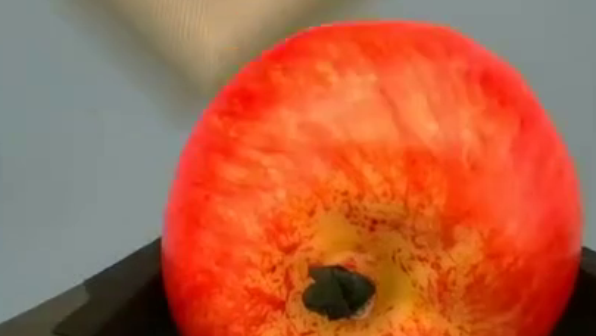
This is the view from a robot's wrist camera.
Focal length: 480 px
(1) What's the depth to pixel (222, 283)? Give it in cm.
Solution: 7.1
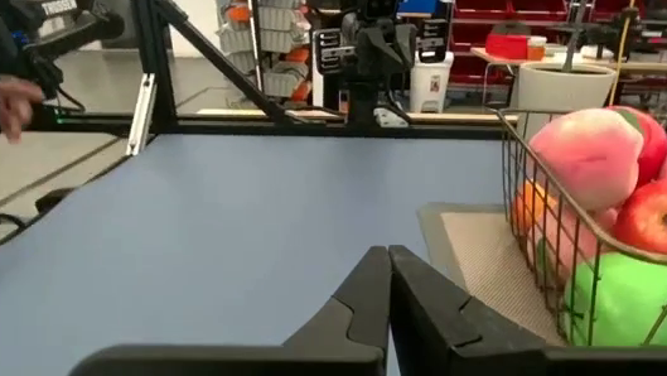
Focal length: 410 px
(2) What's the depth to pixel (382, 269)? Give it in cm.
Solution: 8.7
